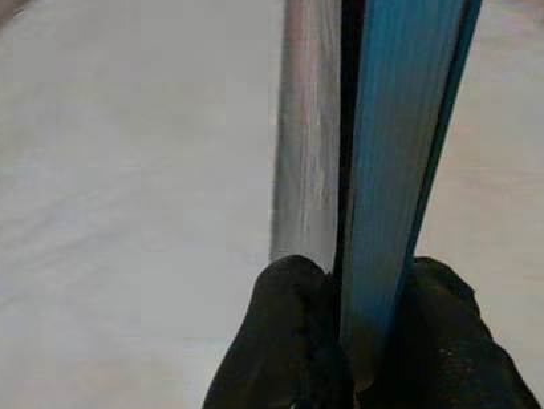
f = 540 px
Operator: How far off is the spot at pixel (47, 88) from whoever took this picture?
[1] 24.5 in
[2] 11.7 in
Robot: 1
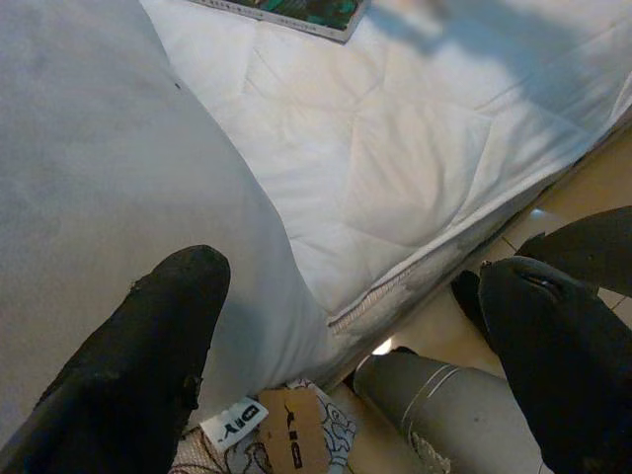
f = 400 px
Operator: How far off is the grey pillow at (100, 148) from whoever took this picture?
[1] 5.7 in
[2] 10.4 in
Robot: 1
